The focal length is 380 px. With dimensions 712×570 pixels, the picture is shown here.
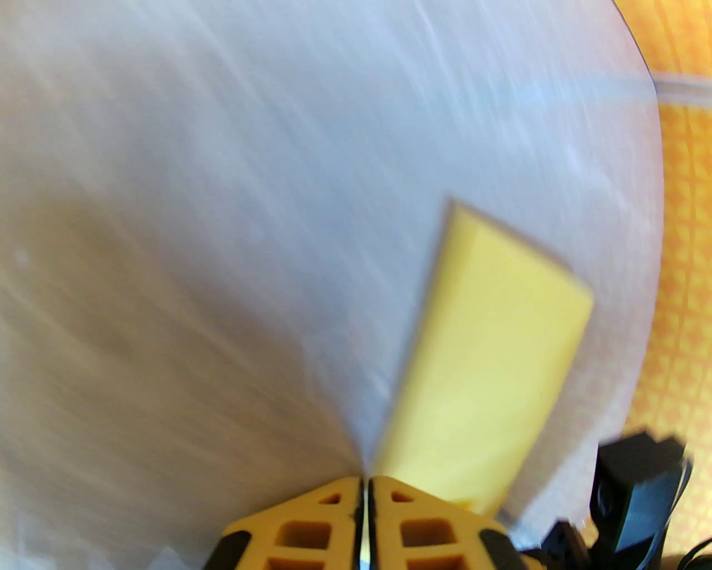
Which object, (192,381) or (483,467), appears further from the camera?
(483,467)

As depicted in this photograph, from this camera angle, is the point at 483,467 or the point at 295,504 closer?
the point at 295,504

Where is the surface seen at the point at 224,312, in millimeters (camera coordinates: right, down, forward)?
(-23, 2, 63)

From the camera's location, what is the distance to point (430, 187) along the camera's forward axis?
0.284 ft

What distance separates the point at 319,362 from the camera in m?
0.078

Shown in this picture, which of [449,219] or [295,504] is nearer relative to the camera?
[295,504]

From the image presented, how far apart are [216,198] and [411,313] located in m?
0.054

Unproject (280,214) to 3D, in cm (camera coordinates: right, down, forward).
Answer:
(-1.3, -1.5, 6.6)

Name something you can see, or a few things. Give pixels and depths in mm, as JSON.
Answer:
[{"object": "paper plane", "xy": [490, 357], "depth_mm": 112}]

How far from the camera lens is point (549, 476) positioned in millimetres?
220

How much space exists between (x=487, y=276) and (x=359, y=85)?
0.062 meters

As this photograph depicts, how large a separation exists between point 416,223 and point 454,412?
5.9cm

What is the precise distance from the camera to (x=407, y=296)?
0.089 metres

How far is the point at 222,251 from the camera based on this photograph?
0.200 ft

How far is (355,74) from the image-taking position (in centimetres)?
6.8

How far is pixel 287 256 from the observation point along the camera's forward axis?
0.225ft

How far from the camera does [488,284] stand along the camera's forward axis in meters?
0.103

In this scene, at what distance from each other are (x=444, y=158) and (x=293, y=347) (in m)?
0.059
